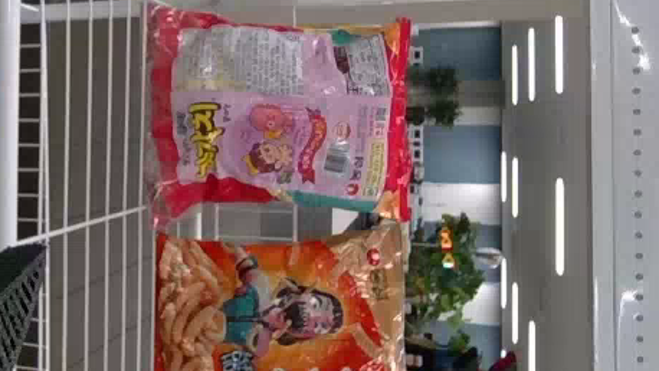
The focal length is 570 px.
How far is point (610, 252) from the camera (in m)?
0.44
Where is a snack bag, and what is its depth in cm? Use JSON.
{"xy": [274, 330], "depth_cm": 45.4}
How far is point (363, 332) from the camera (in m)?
0.46
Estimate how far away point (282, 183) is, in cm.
45.4
